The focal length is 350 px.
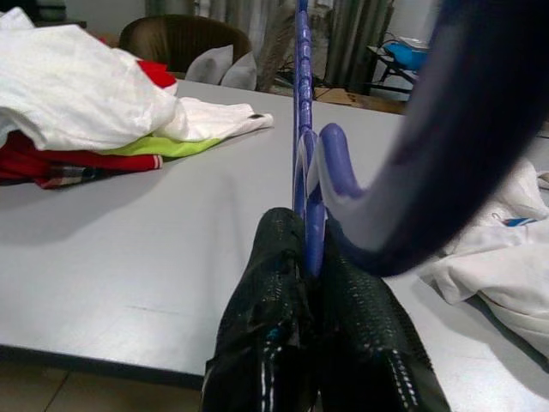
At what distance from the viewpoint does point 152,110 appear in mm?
407

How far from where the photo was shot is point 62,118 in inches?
11.85

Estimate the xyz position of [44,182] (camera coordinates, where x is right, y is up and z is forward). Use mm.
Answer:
(-229, 19, 341)

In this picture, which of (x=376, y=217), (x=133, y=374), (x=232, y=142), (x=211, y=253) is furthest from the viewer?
(x=232, y=142)

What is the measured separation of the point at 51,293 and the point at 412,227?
0.862 ft

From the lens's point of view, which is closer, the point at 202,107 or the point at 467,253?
the point at 467,253

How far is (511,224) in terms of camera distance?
0.36m

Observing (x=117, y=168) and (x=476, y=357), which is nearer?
(x=476, y=357)

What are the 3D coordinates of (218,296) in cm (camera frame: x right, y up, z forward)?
(-4.3, -7.2, 26.3)

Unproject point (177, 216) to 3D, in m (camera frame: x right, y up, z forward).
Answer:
(-0.096, -0.015, 0.343)

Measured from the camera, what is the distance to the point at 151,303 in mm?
249

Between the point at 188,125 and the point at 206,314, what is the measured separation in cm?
32.1

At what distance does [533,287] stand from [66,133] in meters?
0.40

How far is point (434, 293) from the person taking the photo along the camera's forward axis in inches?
11.86

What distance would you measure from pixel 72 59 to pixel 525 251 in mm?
458

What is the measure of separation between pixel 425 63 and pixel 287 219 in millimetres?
45

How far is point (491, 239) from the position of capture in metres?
0.32

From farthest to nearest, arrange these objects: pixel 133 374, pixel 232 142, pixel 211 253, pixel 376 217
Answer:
pixel 232 142
pixel 211 253
pixel 133 374
pixel 376 217

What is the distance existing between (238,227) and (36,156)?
0.675ft

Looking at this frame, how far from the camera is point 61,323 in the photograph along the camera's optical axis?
0.736ft

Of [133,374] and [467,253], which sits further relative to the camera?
[467,253]

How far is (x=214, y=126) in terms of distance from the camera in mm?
531

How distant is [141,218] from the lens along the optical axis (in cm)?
33.1
